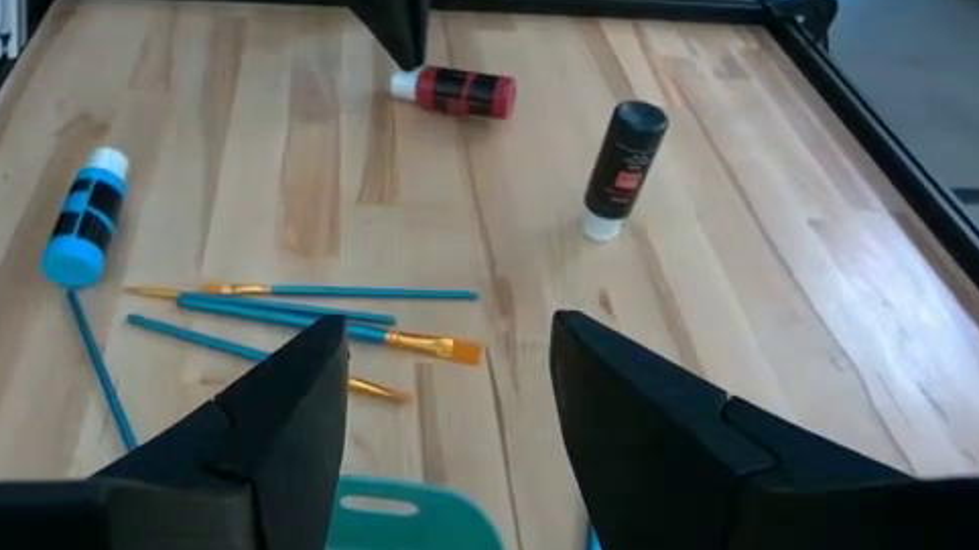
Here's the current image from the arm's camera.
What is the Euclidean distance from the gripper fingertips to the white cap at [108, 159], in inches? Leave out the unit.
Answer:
15.5
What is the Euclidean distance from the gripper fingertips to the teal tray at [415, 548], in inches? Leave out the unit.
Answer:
8.9
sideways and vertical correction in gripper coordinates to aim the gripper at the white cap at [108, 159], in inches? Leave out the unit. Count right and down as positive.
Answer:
(-8.1, 2.0)
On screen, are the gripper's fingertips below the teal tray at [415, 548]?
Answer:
no
